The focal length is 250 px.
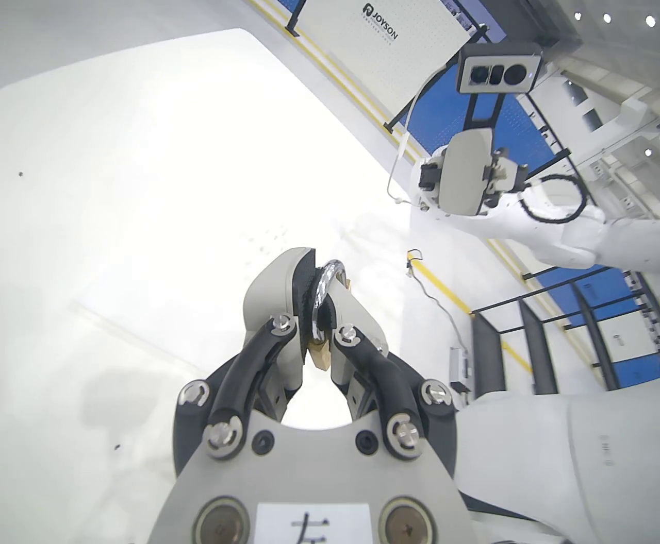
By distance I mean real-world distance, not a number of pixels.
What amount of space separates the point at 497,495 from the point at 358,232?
477mm

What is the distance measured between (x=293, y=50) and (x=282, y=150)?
2629 mm

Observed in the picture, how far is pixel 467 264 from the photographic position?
8.808 feet

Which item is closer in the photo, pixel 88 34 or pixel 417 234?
pixel 88 34

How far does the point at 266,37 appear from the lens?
6.759 feet

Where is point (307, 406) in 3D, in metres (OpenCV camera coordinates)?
(-0.016, 0.155, 0.280)

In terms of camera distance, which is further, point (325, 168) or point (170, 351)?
point (325, 168)

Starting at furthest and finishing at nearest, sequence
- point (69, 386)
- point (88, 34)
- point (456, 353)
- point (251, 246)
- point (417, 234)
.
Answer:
point (417, 234) > point (456, 353) > point (88, 34) > point (251, 246) > point (69, 386)

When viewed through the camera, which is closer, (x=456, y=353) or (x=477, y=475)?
(x=477, y=475)

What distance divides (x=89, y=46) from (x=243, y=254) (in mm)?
1674

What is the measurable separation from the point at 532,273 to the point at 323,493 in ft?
15.903

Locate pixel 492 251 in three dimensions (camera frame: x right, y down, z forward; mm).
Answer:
(2473, -308, 3465)

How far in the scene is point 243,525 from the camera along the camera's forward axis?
0.047 metres

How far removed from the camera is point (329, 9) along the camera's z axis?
2.194 meters

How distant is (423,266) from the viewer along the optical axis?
2.067 meters

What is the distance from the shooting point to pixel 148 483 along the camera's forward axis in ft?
0.567

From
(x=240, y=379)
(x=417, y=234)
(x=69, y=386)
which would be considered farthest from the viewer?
(x=417, y=234)

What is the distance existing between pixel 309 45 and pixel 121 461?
3407 millimetres

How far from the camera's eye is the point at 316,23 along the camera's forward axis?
7.587 feet

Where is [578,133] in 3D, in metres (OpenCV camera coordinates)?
(3.248, -1.750, 2.784)

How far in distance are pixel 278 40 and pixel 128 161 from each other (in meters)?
2.768

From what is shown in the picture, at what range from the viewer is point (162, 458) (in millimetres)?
184

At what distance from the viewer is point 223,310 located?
260 mm
